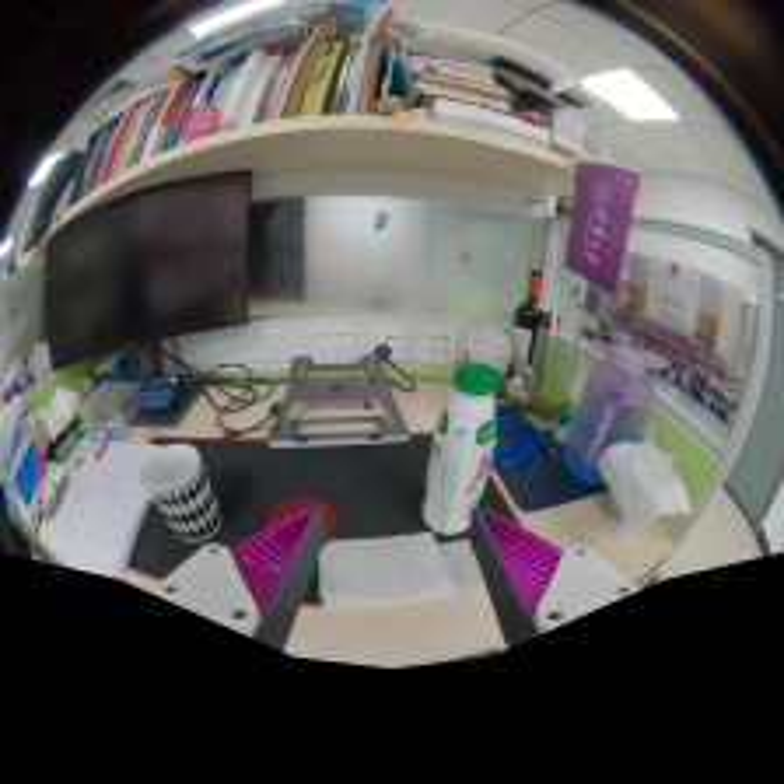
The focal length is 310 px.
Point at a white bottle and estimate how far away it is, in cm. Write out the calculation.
Position in the image: (460, 456)
Edge pixels: (431, 441), (492, 457)
Apparent size = sqrt((492 - 431)^2 + (457 - 441)^2) = 63 px
Physical size: about 6.0 cm
Depth = focal length * physical size / apparent size = 310 * 6.0 / 63 = 29.5 cm
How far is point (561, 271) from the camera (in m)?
0.612
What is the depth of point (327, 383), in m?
0.619
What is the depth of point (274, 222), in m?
0.547
